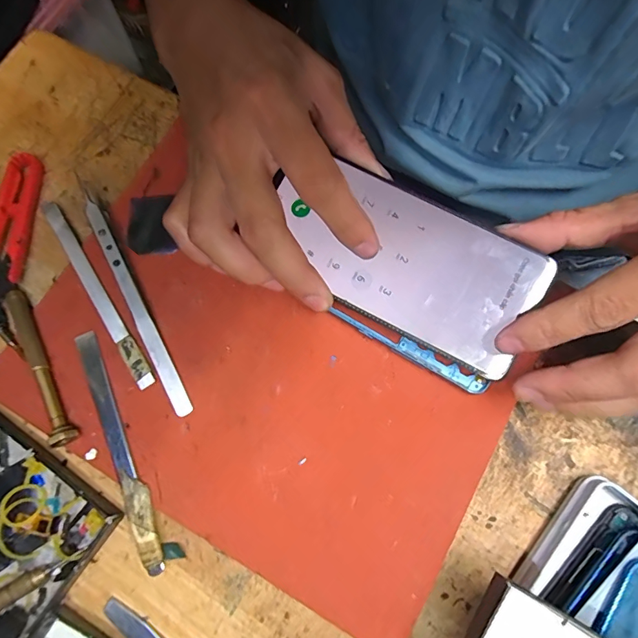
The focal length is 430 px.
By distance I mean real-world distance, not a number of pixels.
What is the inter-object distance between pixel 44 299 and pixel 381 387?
19.6cm

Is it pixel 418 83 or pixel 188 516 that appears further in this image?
pixel 418 83

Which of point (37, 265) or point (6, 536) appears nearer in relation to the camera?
point (6, 536)

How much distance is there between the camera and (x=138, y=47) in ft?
1.603

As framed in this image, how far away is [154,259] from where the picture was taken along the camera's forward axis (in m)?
0.250

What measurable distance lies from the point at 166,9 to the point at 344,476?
266 millimetres

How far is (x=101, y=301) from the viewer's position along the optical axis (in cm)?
24.4

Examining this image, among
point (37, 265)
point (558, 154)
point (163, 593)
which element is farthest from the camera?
point (558, 154)

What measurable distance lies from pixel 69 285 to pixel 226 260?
107mm

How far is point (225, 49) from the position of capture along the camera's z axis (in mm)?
210

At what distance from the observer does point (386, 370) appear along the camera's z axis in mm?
234

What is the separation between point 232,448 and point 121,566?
78 mm

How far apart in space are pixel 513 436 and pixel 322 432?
0.329 feet

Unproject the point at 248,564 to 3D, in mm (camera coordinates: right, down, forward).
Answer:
(-34, 120, 212)

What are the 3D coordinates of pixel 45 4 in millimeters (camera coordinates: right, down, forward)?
(-213, -245, 338)

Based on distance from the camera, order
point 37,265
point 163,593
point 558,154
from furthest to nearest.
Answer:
point 558,154, point 37,265, point 163,593

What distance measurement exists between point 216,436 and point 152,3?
24.5 centimetres

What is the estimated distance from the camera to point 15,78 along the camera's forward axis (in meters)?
0.290

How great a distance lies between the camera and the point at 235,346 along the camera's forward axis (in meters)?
0.239

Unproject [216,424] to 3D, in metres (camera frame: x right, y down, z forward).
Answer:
(-0.054, 0.055, 0.228)

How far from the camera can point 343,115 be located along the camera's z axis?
0.234 meters

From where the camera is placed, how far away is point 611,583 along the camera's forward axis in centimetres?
19.2
